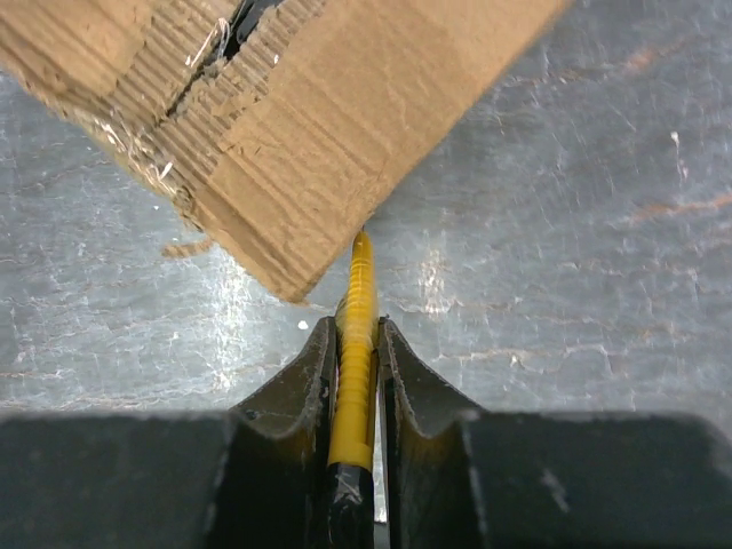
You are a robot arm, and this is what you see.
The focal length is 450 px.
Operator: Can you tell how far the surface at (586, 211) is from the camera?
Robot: approx. 31 centimetres
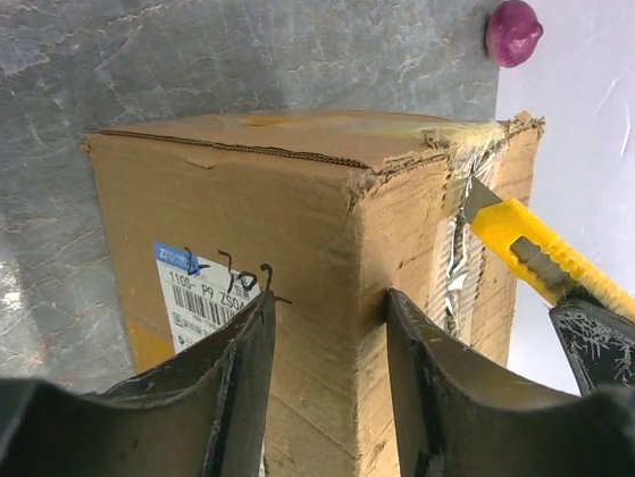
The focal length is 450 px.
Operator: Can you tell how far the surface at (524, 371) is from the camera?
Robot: approx. 77 centimetres
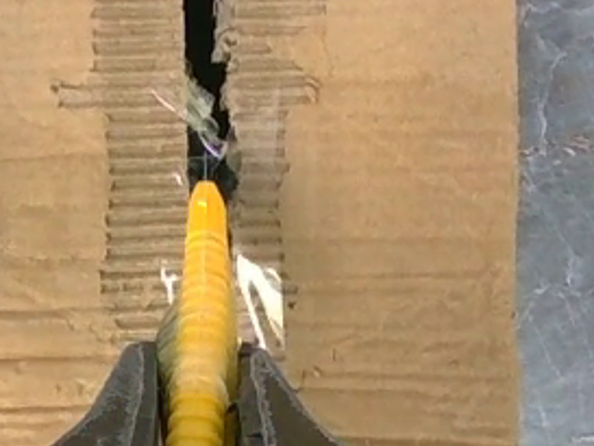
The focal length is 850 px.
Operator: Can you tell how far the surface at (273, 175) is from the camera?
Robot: approx. 20 centimetres
